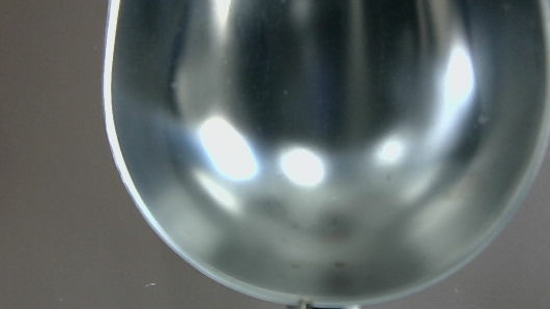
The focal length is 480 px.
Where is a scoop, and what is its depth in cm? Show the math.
Location: (330, 83)
Edge pixels: (115, 161), (541, 161)
Span in pixels = 541 - 115 = 426 px
Actual span ~ 10.4 cm
Distance from the camera = focal length * actual span / span in pixels = 480 * 10.4 / 426 = 11.7 cm
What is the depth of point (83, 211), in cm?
27.1
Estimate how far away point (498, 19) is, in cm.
12.1
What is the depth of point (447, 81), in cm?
11.8
